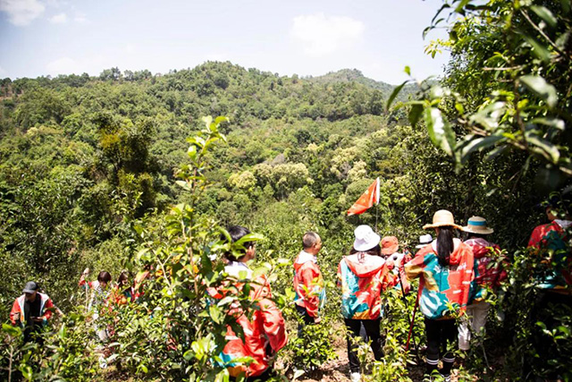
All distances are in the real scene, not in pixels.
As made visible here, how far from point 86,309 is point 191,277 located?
14.8 ft

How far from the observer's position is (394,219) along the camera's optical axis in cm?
631

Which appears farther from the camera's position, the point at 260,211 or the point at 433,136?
the point at 260,211

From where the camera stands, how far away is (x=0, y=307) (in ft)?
18.2

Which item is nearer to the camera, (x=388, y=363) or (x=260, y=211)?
(x=388, y=363)

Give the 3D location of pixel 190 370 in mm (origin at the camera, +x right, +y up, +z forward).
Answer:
(-655, -1236, 2424)

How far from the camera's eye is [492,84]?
12.0ft

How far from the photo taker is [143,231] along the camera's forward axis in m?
2.12

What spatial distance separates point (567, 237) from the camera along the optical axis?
153cm

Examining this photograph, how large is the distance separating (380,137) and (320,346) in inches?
2453

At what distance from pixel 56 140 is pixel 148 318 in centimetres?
7530

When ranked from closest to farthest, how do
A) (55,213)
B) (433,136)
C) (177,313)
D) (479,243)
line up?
1. (433,136)
2. (177,313)
3. (479,243)
4. (55,213)

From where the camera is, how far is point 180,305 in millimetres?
2137

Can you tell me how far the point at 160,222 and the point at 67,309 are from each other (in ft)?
15.0

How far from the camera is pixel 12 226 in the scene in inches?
293

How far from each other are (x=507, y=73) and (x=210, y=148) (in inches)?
60.7

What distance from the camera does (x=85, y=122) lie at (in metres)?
77.6

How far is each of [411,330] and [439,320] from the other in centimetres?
56

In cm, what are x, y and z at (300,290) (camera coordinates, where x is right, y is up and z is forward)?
(18, -123, 436)

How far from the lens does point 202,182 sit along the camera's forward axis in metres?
1.80

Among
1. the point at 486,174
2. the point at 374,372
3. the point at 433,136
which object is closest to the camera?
the point at 433,136

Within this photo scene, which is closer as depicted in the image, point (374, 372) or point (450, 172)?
point (374, 372)

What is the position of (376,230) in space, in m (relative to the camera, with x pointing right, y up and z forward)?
(1.81, -0.78, 7.03)
